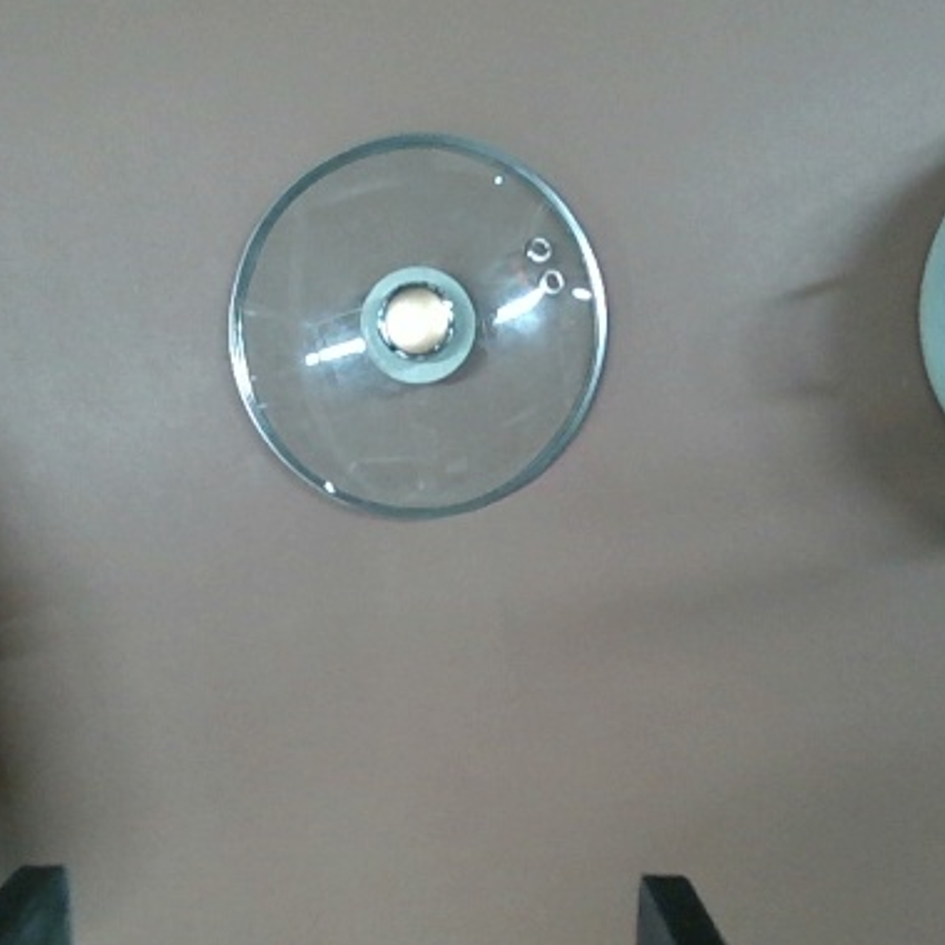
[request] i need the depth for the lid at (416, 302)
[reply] It's about 60.4 cm away.
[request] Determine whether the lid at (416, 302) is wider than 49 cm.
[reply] Nope
